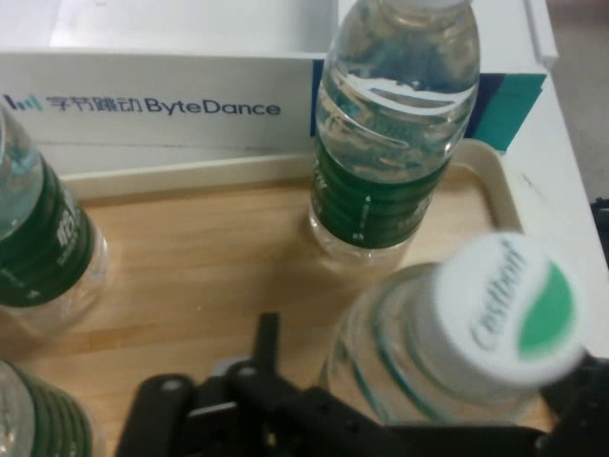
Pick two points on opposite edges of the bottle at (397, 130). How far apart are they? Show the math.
Physical size ≈ 5.7 cm
Edge pixels: (317, 124), (462, 135)
Apparent size = √((462 - 317)² + (135 - 124)²) = 145 px
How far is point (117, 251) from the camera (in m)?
0.317
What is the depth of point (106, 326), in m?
0.299
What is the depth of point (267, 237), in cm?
32.2
